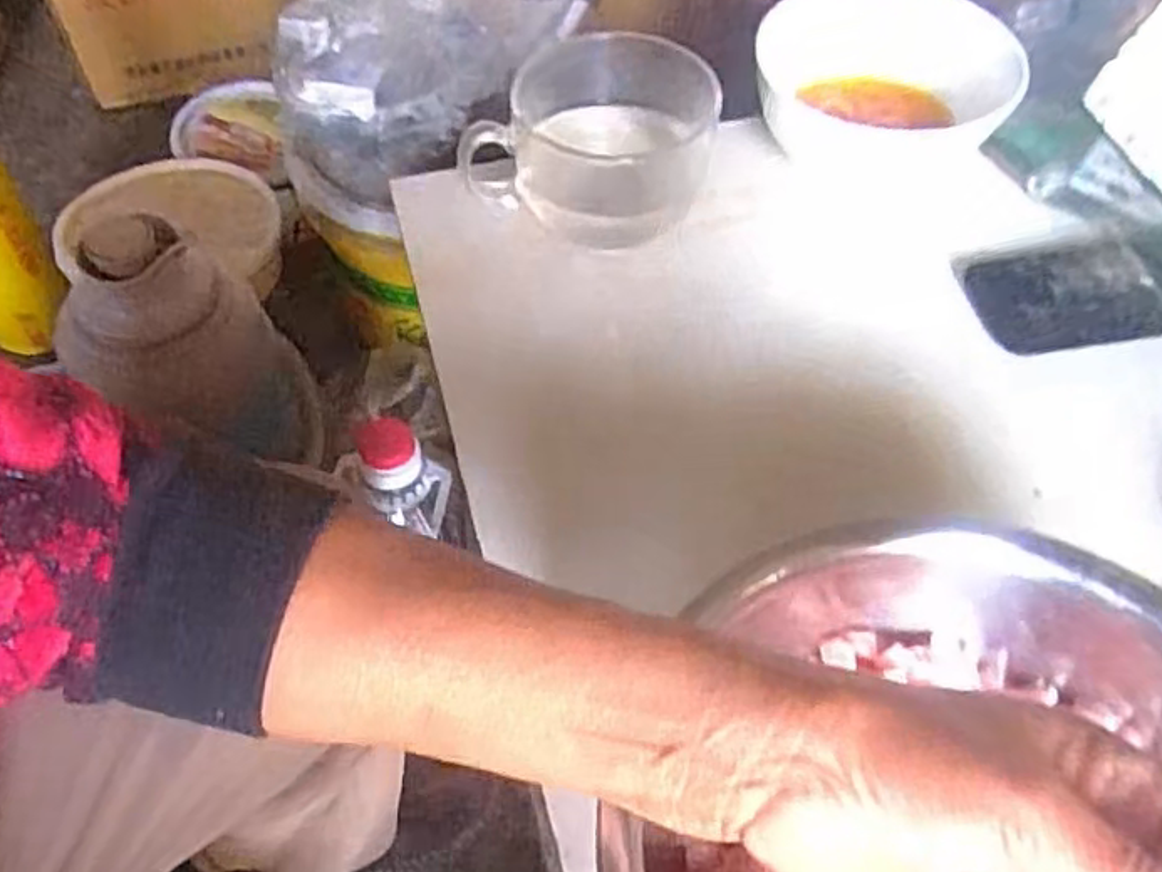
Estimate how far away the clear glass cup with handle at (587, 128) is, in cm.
52.4
